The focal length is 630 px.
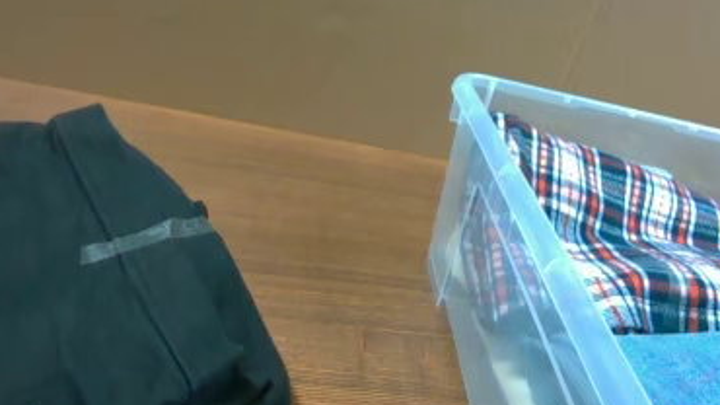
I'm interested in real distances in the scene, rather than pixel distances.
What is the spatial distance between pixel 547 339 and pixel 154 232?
0.682 ft

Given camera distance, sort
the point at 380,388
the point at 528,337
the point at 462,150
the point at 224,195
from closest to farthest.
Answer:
1. the point at 528,337
2. the point at 380,388
3. the point at 462,150
4. the point at 224,195

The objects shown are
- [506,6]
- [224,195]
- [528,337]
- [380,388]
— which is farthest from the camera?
[506,6]

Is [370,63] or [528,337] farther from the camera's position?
[370,63]

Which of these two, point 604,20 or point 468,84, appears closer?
point 468,84

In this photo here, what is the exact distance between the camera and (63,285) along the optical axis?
0.976ft

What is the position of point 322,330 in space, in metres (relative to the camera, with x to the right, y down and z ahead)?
(-0.022, 0.077, 0.378)

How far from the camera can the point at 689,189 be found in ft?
1.468

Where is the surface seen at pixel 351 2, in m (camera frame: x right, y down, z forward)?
(-0.007, -0.175, 0.561)

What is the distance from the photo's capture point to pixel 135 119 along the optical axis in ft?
1.852

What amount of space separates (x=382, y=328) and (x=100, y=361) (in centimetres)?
17.6

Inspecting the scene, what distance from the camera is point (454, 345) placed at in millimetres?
393

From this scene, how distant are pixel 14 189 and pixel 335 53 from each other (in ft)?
1.045

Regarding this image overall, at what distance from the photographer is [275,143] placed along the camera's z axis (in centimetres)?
58.7

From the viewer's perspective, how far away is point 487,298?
1.102 feet

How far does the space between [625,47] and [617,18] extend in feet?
0.100

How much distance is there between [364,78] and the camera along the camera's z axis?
597 mm

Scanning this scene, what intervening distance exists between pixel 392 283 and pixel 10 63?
15.92 inches

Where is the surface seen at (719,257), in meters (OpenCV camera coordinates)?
(0.219, 0.034, 0.379)

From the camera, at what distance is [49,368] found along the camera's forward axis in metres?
0.261

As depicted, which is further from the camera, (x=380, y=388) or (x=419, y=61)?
(x=419, y=61)

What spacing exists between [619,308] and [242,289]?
0.195 meters

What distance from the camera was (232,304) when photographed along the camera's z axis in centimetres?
30.9
